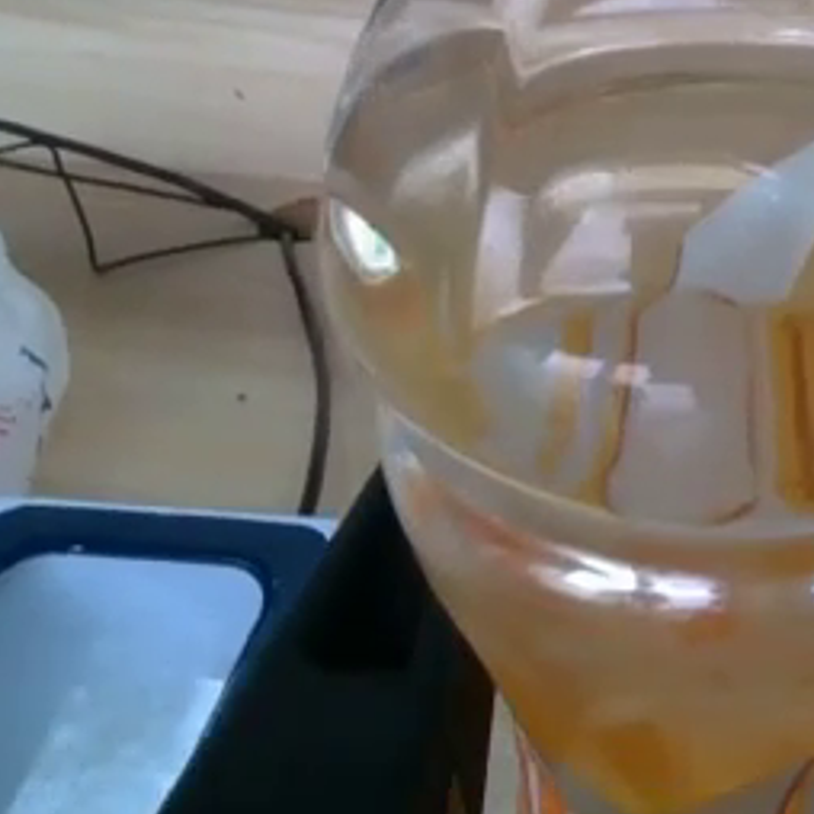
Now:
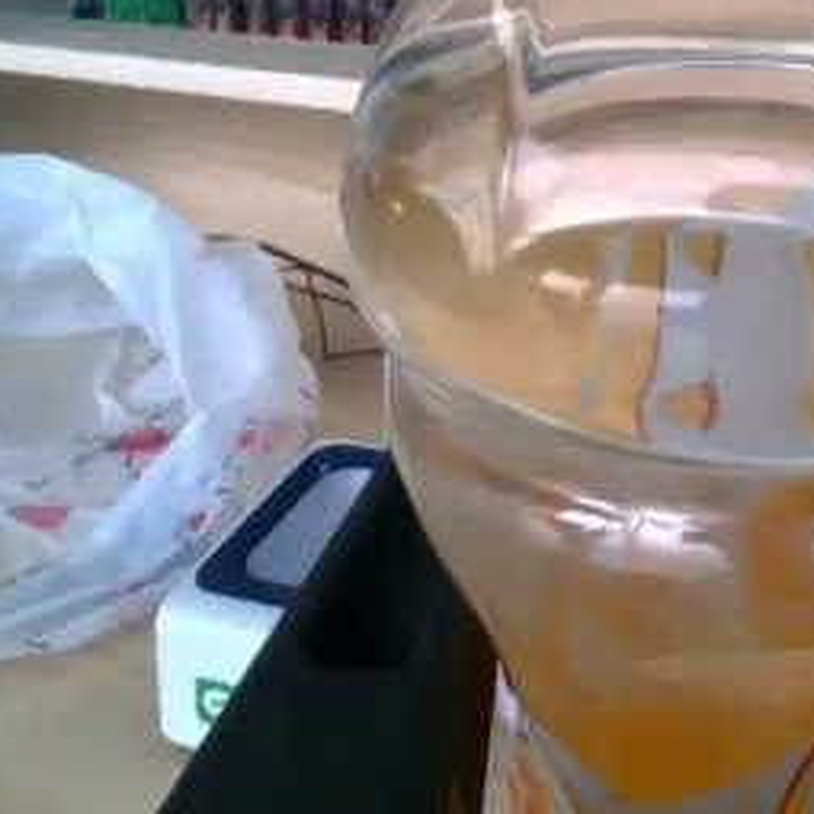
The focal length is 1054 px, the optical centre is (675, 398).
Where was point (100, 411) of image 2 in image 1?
out of view
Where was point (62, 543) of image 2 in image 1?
out of view
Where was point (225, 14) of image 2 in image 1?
out of view
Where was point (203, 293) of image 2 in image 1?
out of view
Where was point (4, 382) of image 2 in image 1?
out of view
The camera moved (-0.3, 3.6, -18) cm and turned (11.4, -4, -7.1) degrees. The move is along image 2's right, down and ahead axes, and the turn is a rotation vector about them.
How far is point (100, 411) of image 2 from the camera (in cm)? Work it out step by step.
Match in image 1: out of view, so can't triangulate
Depth by eye ≈ 58.5 cm
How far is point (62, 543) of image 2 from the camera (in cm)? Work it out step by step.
Match in image 1: out of view, so can't triangulate
Depth by eye ≈ 47.5 cm
